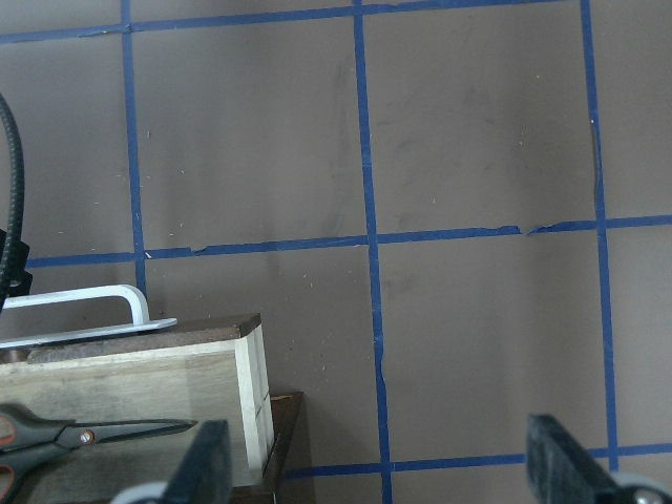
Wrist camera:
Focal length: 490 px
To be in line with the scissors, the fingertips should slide 0.22 metres left.
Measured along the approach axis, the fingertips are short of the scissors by 0.15 metres.
